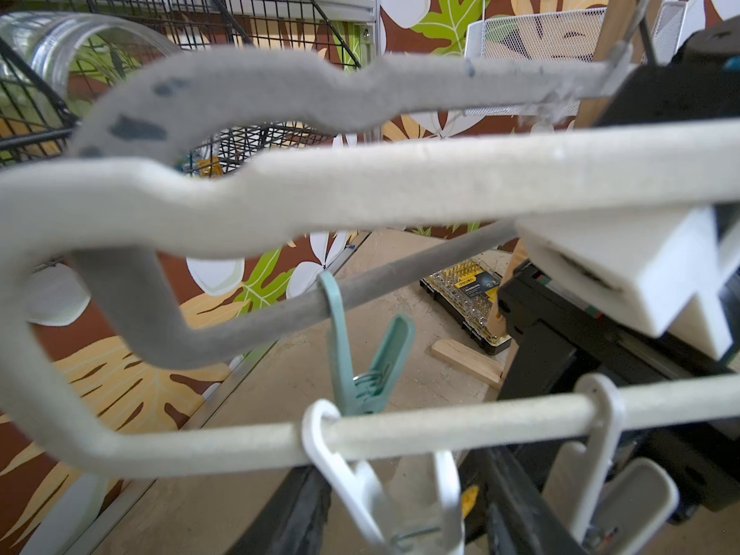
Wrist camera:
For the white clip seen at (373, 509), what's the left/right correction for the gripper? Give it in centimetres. 0.9 centimetres to the left.
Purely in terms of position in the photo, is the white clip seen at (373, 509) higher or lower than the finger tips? Lower.
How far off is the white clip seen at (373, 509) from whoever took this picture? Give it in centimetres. Approximately 7.8 centimetres.
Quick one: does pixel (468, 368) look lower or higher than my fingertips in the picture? Higher.
